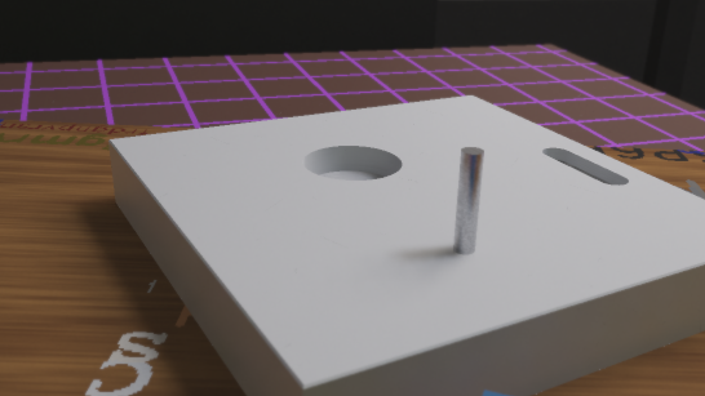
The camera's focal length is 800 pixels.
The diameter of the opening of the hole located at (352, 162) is 1.3in.
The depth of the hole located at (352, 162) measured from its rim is 0.4in.
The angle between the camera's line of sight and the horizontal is 23°.
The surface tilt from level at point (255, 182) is 0°.
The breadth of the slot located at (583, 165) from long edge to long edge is 0.4in.
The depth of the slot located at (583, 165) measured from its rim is 0.2in.
